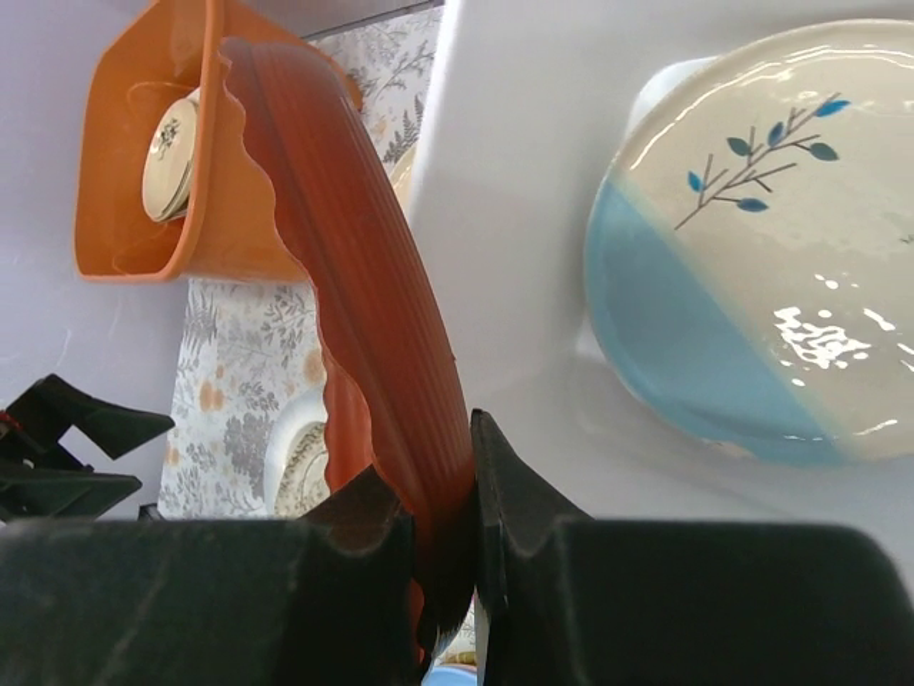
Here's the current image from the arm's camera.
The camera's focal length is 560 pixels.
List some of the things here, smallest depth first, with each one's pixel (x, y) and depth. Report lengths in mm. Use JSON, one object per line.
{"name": "blue and cream plate", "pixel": [750, 243], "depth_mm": 278}
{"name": "white patterned bowl", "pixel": [296, 453], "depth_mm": 578}
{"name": "small cream plate", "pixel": [167, 175], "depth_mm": 695}

